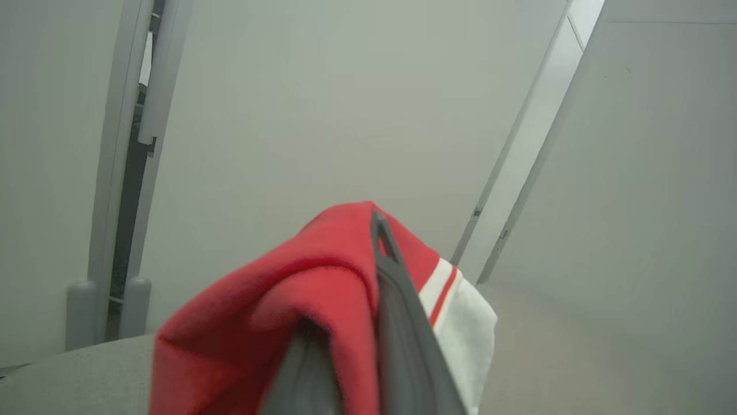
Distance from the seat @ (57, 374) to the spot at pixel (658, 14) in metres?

1.453

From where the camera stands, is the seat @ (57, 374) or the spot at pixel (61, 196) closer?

seat @ (57, 374)

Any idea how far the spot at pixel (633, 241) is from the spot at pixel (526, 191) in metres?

0.349

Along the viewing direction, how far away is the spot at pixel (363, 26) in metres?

0.561

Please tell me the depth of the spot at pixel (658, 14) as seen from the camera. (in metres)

0.766

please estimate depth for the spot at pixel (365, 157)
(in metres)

0.712

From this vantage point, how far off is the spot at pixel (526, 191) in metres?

1.047

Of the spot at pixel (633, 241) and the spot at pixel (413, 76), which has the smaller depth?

spot at pixel (413, 76)

